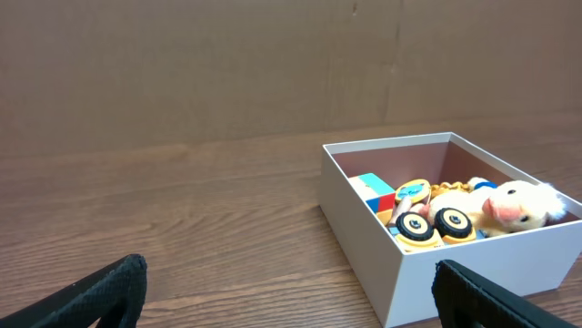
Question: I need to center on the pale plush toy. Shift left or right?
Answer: Right, I think.

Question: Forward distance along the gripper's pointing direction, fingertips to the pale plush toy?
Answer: Looks like 6.1in.

